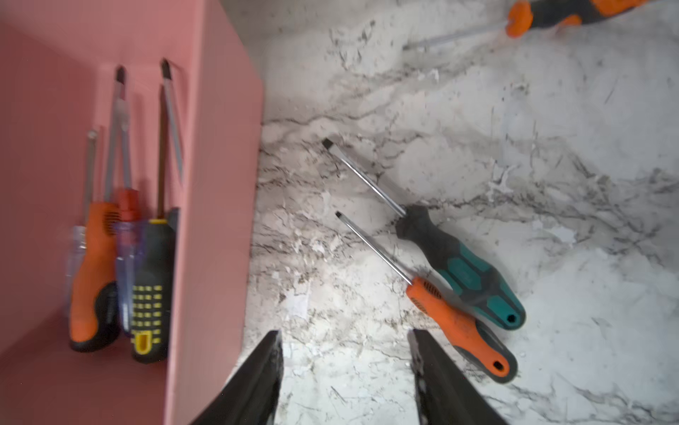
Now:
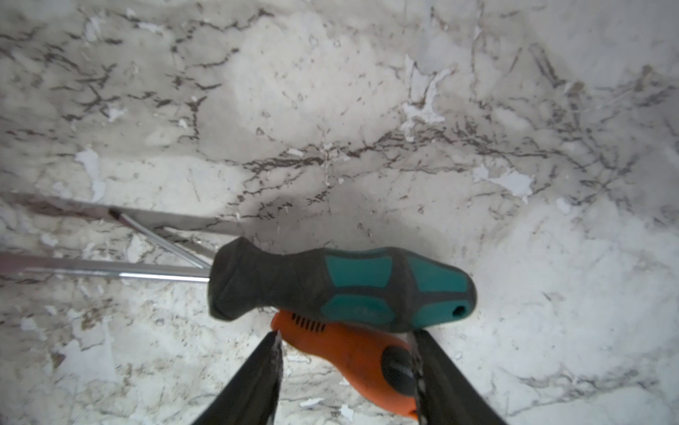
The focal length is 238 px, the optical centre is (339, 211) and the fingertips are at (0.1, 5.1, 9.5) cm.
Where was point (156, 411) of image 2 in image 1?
[321, 344]
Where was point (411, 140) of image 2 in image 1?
[492, 201]
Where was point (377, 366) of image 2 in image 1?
[474, 327]
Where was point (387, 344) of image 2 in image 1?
[476, 317]
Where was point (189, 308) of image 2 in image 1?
[353, 281]
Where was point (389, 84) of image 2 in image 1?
[480, 171]
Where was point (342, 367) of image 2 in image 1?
[450, 323]
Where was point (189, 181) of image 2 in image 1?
[368, 211]
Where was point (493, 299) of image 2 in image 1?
[549, 313]
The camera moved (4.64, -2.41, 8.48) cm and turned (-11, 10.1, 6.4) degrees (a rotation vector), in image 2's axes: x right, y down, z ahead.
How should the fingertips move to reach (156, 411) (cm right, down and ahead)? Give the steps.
Match in image 1: (321, 344)
Lens distortion: small
Without the rotation = (321, 344) rotated by (11, -10.1, -6.4) degrees = (293, 295)
Disparity in x = 293 - 156 = 137 px
Pixels from centre = 293 - 339 = -46 px
Depth = (focal length * move right - pixels from centre * move ahead) / disparity = (238 * 4.64 - (-46) * 8.48) / 137 = (1104.32 - (-390.08)) / 137 = 1494.4 / 137 = 10.9 cm
Right of the camera: about -8.4 cm
Down from the camera: about 8.6 cm
Offset = (right, down, depth) - fingertips = (-8.4, 8.6, 10.9) - (0.1, 5.1, 9.5) = (-8.5, 3.5, 1.4) cm
If I closed now, would that point be between the fingertips? no
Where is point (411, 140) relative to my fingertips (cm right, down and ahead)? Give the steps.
Match in image 1: (492, 201)
Lens distortion: small
Without the rotation = (492, 201) rotated by (11, -10.1, -6.4) degrees = (438, 143)
Disparity in x = 438 - 411 = 27 px
Pixels from centre = 438 - 339 = 99 px
Depth = (focal length * move right - pixels from centre * move ahead) / disparity = (238 * 4.64 - 99 * 8.48) / 27 = (1104.32 - 839.52) / 27 = 264.8 / 27 = 9.8 cm
Right of the camera: about 3.0 cm
Down from the camera: about -2.7 cm
Offset = (right, down, depth) - fingertips = (3.0, -2.7, 9.8) - (0.1, 5.1, 9.5) = (2.9, -7.8, 0.3) cm
If I closed now, would that point be between the fingertips? no
